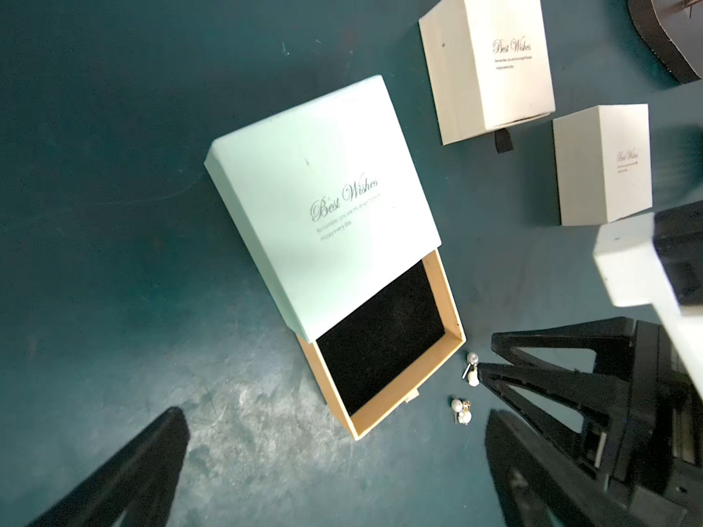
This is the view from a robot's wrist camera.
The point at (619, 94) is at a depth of 34.3cm.
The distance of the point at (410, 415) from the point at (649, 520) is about 11.6cm.
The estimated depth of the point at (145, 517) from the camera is 7.8cm.
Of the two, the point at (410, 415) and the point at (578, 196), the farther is the point at (578, 196).
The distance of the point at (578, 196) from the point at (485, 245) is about 11.1cm.
